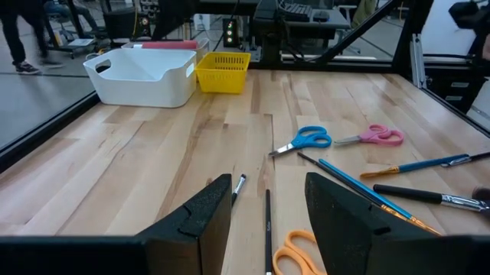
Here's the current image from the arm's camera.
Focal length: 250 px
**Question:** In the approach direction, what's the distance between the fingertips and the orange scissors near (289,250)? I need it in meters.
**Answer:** about 0.087 meters

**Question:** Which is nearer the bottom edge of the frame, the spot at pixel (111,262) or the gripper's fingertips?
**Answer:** the spot at pixel (111,262)

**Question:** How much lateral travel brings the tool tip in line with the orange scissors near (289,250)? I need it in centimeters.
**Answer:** right: 3.0 centimeters

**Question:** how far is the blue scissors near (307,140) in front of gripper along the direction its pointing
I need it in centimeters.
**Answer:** about 27.2 centimeters

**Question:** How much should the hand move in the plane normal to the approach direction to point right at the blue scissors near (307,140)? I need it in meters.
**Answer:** right: 0.084 meters; down: 0.080 meters

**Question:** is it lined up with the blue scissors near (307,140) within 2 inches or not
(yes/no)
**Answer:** no

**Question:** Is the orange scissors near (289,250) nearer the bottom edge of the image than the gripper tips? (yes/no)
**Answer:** yes

